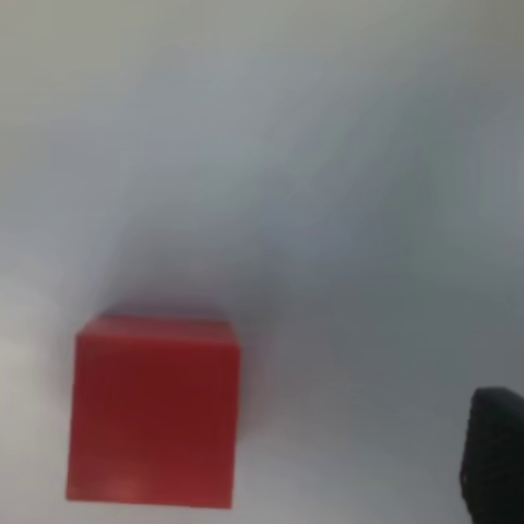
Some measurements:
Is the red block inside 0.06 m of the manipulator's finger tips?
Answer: Yes.
